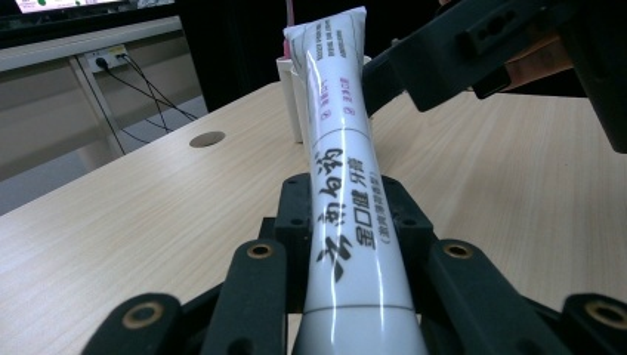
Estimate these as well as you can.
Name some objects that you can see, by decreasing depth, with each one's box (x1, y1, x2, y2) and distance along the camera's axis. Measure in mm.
1. white power strip: [84, 44, 127, 72], 1357 mm
2. white cup: [277, 58, 311, 158], 299 mm

